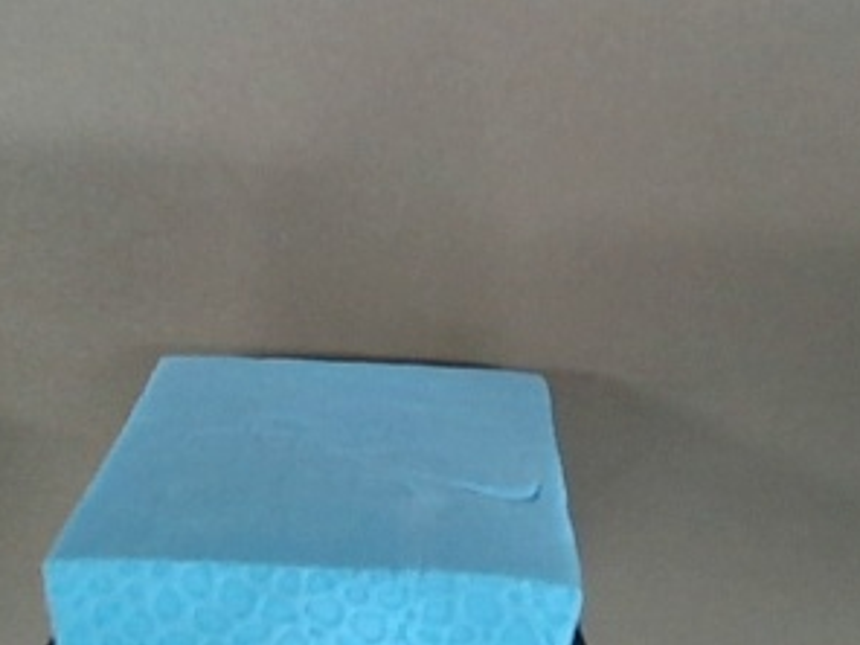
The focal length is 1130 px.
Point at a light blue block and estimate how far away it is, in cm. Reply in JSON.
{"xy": [315, 594], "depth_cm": 12.3}
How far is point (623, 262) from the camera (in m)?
0.187
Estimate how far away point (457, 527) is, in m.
0.130
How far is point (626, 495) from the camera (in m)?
0.194
